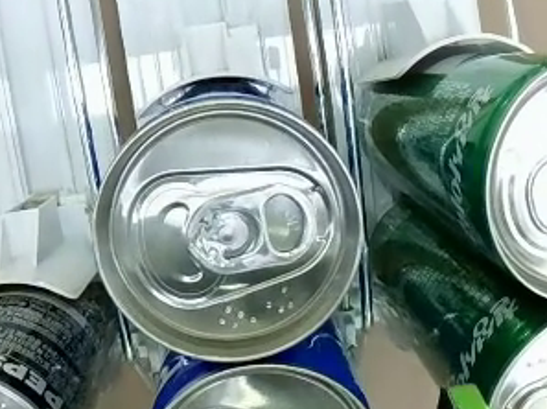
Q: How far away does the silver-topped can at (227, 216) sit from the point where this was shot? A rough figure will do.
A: That's 5 in.
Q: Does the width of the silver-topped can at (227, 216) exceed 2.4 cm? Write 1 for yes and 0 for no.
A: 1
